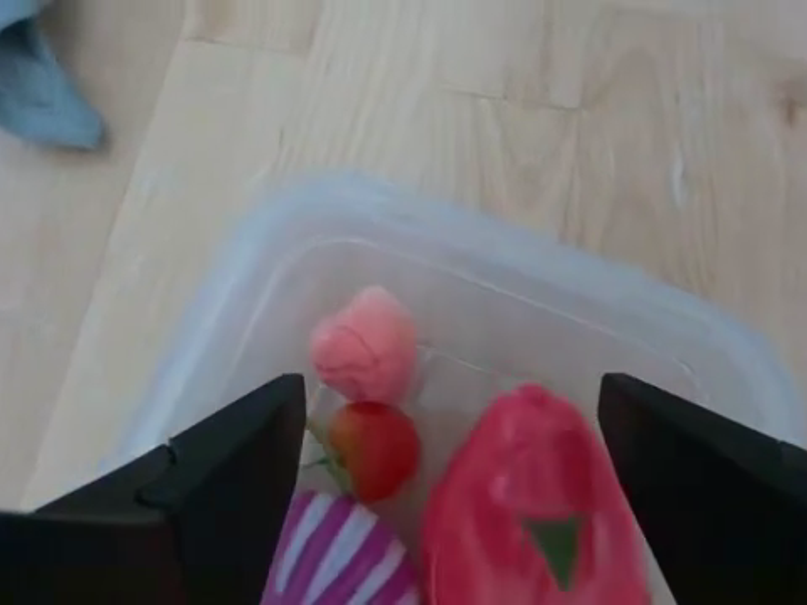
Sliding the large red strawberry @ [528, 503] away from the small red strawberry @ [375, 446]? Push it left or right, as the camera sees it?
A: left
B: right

B

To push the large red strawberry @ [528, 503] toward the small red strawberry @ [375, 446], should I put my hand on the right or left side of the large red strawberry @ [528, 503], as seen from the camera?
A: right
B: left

A

